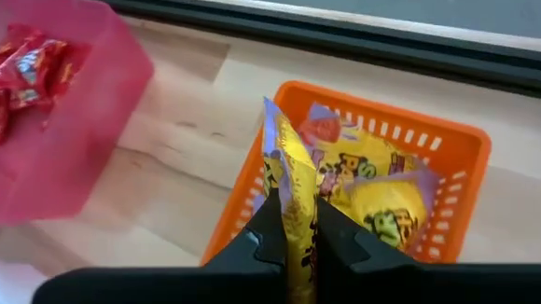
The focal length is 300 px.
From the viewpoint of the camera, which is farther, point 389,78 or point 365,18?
point 365,18

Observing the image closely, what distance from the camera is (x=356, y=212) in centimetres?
14.6

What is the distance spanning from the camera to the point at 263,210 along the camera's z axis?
0.086m

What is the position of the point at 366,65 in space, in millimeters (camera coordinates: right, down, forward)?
(73, -65, 230)

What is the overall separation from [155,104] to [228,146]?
89mm

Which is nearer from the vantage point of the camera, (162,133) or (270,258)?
(270,258)

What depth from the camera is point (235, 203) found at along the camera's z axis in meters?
0.170

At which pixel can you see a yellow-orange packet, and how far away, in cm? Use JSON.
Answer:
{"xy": [287, 164], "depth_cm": 9.0}

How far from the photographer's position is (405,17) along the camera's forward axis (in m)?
0.246

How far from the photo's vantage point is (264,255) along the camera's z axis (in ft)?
0.201

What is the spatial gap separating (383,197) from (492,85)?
0.400ft

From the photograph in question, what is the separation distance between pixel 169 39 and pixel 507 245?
12.39 inches

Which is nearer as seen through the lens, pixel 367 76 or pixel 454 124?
pixel 454 124

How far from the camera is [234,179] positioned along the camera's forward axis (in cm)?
23.5

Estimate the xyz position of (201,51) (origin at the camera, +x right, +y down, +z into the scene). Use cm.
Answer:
(-6.5, -9.3, 28.2)

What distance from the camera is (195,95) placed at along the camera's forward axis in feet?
0.882

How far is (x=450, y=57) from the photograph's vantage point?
0.197m

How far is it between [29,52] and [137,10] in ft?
0.384
